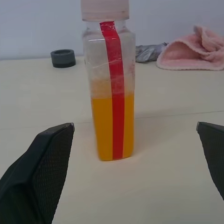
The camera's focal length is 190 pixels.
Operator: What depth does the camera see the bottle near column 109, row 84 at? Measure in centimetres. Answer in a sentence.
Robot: The distance between the lens and the bottle near column 109, row 84 is 16.4 centimetres.
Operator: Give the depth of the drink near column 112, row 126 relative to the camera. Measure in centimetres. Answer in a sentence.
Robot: Measured from the camera, the drink near column 112, row 126 is 18.6 centimetres away.
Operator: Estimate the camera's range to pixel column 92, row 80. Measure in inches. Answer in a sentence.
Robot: Pixel column 92, row 80 sits 6.5 inches from the camera.
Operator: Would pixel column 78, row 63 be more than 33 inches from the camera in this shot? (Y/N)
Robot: N.
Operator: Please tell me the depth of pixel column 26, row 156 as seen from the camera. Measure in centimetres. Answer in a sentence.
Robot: Pixel column 26, row 156 is at a depth of 6.6 centimetres.
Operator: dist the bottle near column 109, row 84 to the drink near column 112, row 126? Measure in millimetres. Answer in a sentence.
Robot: The vector from the bottle near column 109, row 84 to the drink near column 112, row 126 has a length of 45 millimetres.
